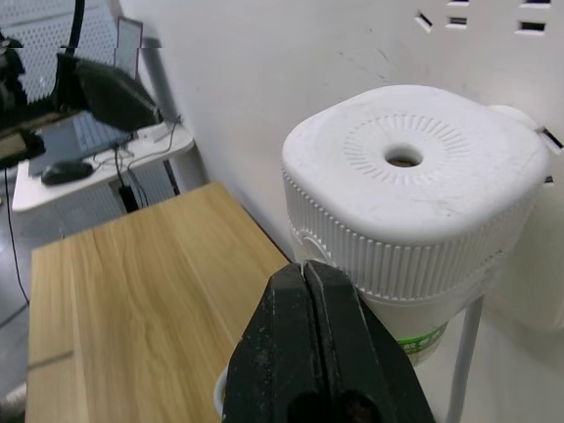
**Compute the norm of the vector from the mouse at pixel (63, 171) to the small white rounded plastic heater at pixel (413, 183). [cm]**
Approximately 90.3cm.

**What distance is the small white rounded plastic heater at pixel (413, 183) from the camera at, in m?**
The camera is 0.082m from the small white rounded plastic heater at pixel (413, 183).

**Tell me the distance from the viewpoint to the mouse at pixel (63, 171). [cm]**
About 82.9cm.

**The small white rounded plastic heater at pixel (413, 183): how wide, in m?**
I'd say 0.059m.

